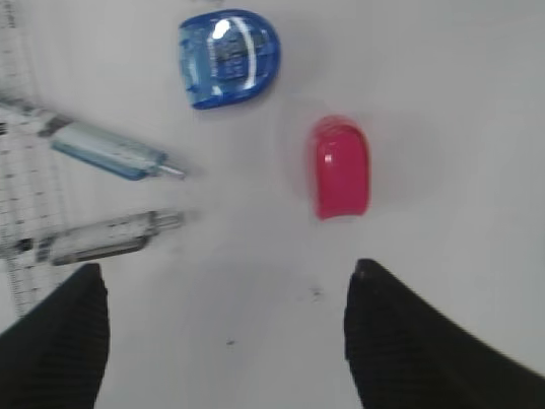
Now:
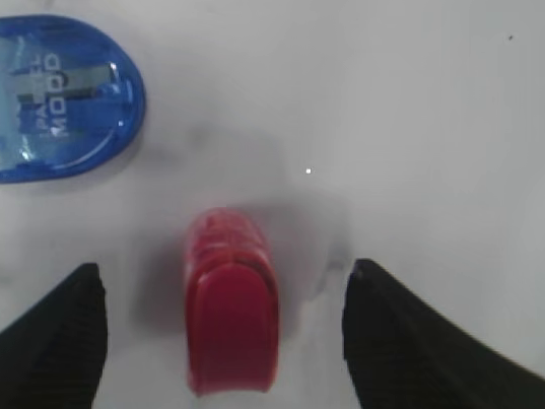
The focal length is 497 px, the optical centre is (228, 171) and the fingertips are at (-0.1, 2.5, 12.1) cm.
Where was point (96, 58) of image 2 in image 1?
[255, 30]
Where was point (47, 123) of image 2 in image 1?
[231, 69]
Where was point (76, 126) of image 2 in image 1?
[246, 70]
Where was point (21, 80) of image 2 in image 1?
[216, 48]
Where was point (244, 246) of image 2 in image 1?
[348, 123]
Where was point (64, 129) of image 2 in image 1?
[240, 72]
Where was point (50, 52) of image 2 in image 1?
[230, 30]
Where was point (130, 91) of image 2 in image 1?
[275, 47]
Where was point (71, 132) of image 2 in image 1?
[244, 73]
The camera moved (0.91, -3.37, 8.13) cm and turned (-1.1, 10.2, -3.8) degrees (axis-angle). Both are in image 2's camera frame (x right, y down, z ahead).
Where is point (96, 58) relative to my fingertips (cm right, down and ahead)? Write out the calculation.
Same point in image 1: (255, 30)
Lens distortion: small
Corrected for the turn = (255, 30) rotated by (1.1, -10.2, 3.8) degrees = (176, 18)
Disparity in x = 176 - 96 = 80 px
Pixels from centre = 176 - 228 = -52 px
Depth = (focal length * move right - pixels from centre * move ahead) / disparity = (497 * 0.91 - (-52) * 8.13) / 80 = (452.27 - (-422.76)) / 80 = 875.03 / 80 = 10.9 cm
Right of the camera = (x - centre x) * depth / focal length = (96 - 228) * 10.9 / 497 = -2.9 cm
Down from the camera = (y - centre y) * depth / focal length = (58 - 171) * 10.9 / 497 = -2.5 cm
From the fingertips = (right, down, depth) - fingertips = (-2.9, -2.5, 10.9) - (-0.1, 2.5, 12.1) = (-2.8, -5.0, -1.2) cm
Between the fingers? no
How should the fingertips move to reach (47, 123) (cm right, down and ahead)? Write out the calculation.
Same point in image 1: (231, 69)
Lens distortion: small
Corrected for the turn = (231, 69) rotated by (1.1, -10.2, 3.8) degrees = (149, 55)
Disparity in x = 149 - 47 = 102 px
Pixels from centre = 149 - 228 = -79 px
Depth = (focal length * move right - pixels from centre * move ahead) / disparity = (497 * 0.91 - (-79) * 8.13) / 102 = (452.27 - (-642.27)) / 102 = 1094.54 / 102 = 10.7 cm
Right of the camera = (x - centre x) * depth / focal length = (47 - 228) * 10.7 / 497 = -3.9 cm
Down from the camera = (y - centre y) * depth / focal length = (123 - 171) * 10.7 / 497 = -1.0 cm
From the fingertips = (right, down, depth) - fingertips = (-3.9, -1.0, 10.7) - (-0.1, 2.5, 12.1) = (-3.8, -3.5, -1.4) cm
Between the fingers? no
